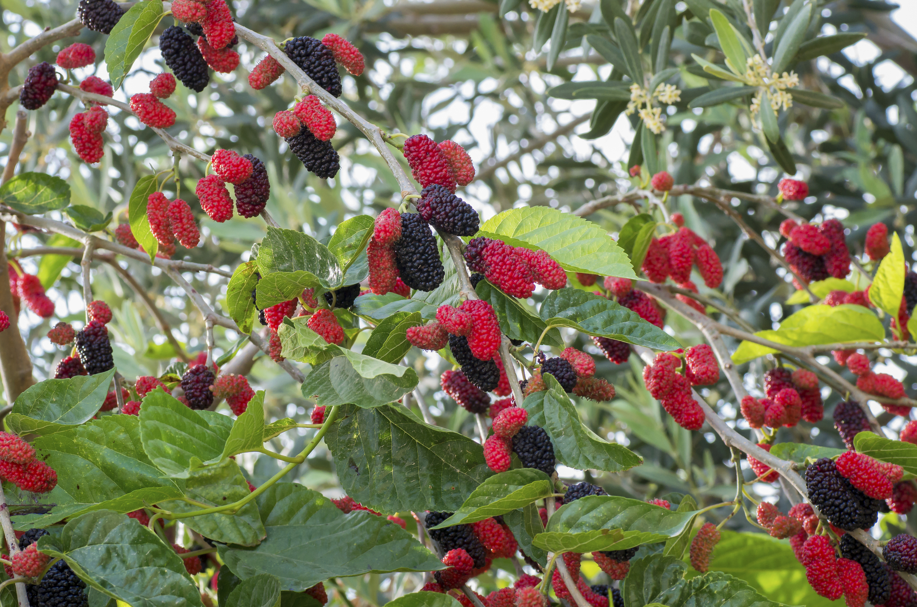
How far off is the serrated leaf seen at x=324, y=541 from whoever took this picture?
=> 14 inches
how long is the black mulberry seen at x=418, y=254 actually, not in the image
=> 1 inch
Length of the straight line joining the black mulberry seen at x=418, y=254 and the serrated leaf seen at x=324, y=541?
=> 4 inches
